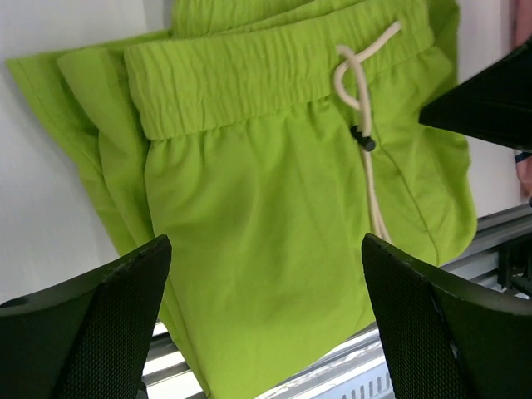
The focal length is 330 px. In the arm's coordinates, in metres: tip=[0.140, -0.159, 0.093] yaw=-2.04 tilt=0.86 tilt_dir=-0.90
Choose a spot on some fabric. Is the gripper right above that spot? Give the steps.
Fabric: pixel (253, 189)
Spot straight below the gripper: (227, 219)
Error right in the image ≈ 0.018 m
Error up in the image ≈ 0.018 m
Image right, in the arm's axes = (cos(yaw), sin(yaw)) = (cos(-2.04), sin(-2.04)) = (-0.452, -0.892)
Image up, in the arm's axes = (-sin(yaw), cos(yaw)) = (0.892, -0.452)
Move = error right × image right + error up × image up = 0.018 × (-0.452, -0.892) + 0.018 × (0.892, -0.452) = (0.008, -0.024) m
Target = tip + move = (0.140, -0.159) + (0.008, -0.024) = (0.148, -0.183) m
Distance to move = √(0.008² + (-0.024)²) = 0.025 m
Lined up (within 0.02 m)? 0.025 ≥ 0.02, so no
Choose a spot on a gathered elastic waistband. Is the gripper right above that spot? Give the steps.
Gathered elastic waistband: pixel (205, 83)
Spot straight below the gripper: (227, 219)
Error right in the image ≈ -0.012 m
Error up in the image ≈ 0.080 m
Image right, in the arm's axes = (cos(yaw), sin(yaw)) = (cos(-2.04), sin(-2.04)) = (-0.452, -0.892)
Image up, in the arm's axes = (-sin(yaw), cos(yaw)) = (0.892, -0.452)
Move = error right × image right + error up × image up = -0.012 × (-0.452, -0.892) + 0.080 × (0.892, -0.452) = (0.077, -0.025) m
Target = tip + move = (0.140, -0.159) + (0.077, -0.025) = (0.217, -0.184) m
Distance to move = √(0.077² + (-0.025)²) = 0.081 m
Lined up (within 0.02 m)? 0.081 ≥ 0.02, so no
